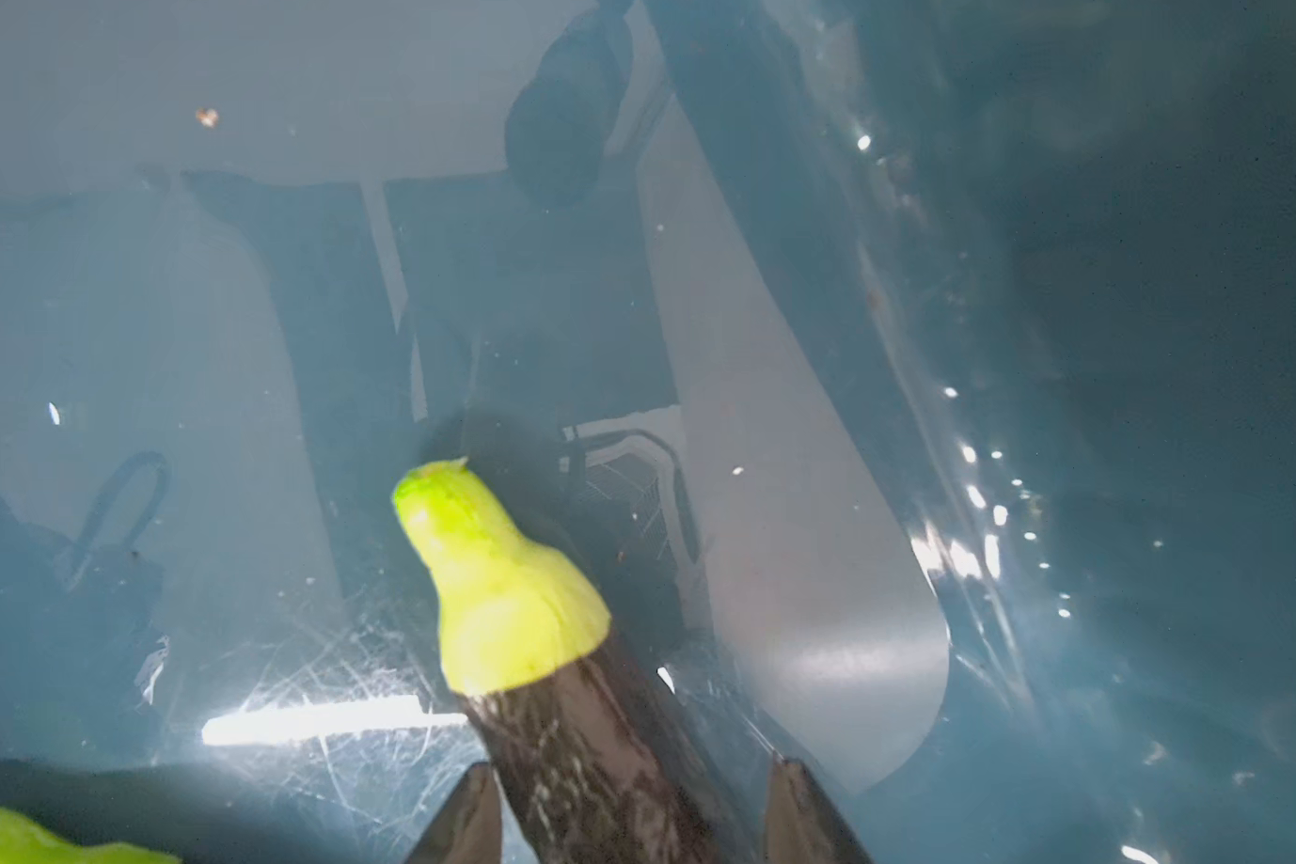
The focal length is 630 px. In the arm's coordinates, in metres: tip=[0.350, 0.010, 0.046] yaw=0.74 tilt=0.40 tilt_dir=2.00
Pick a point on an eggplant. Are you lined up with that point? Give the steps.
Eggplant: pixel (608, 788)
Spot straight below the gripper: (636, 789)
Gap right in the picture ≈ -0.005 m
Gap up in the picture ≈ 0.002 m
Picture right, in the arm's axes = (cos(yaw), sin(yaw)) = (cos(0.74), sin(0.74)) = (0.738, 0.674)
Picture up, in the arm's axes = (-sin(yaw), cos(yaw)) = (-0.674, 0.738)
Move = gap right * picture right + gap up * picture up = -0.005 * (0.738, 0.674) + 0.002 * (-0.674, 0.738) = (-0.005, -0.002) m
Target = tip + move = (0.350, 0.010) + (-0.005, -0.002) = (0.345, 0.008) m
Distance to move = sqrt((-0.005)^2 + (-0.002)^2) = 0.005 m
Lined up (within 0.02 m)? 0.005 < 0.02, so yes
